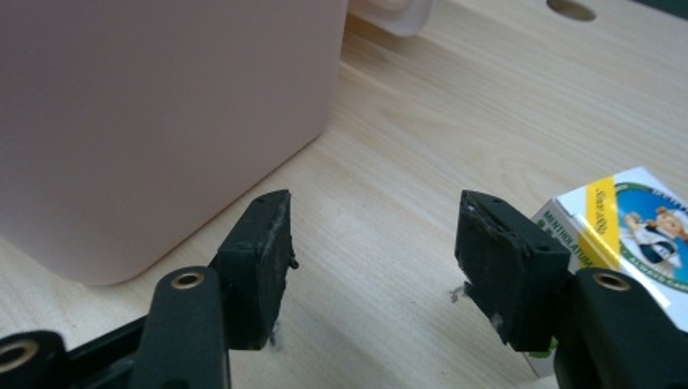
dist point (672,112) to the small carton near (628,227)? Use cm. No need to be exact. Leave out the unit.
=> 23
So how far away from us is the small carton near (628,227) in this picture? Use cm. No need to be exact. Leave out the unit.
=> 10
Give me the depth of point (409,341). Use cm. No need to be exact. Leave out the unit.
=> 14
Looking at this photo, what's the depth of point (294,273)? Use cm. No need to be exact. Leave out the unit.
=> 15
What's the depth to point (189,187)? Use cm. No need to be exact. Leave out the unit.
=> 14
